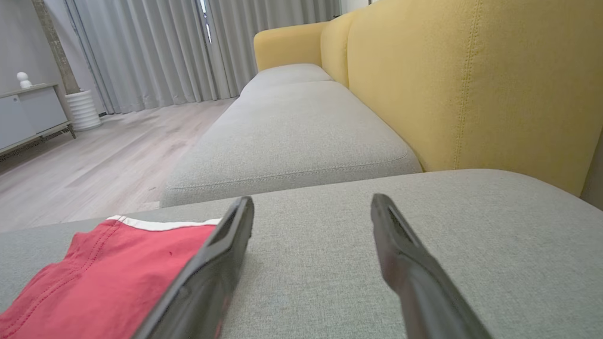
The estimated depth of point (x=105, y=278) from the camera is 22 cm.
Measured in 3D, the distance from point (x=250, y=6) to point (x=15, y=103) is 229 cm.
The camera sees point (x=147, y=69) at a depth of 346 cm.
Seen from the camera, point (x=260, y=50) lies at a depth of 267 cm.
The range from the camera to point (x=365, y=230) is 31 cm.
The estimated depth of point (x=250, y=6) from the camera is 325 cm.
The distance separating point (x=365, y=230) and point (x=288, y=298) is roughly 12 cm.
